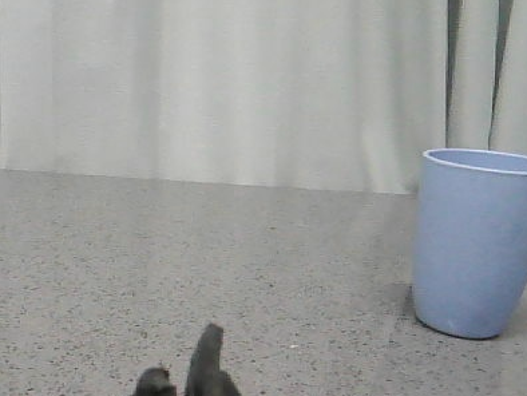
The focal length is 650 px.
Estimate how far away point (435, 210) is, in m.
0.387
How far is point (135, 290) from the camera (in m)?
0.449
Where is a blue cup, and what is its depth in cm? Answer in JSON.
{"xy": [484, 238], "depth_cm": 37.3}
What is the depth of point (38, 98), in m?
0.751
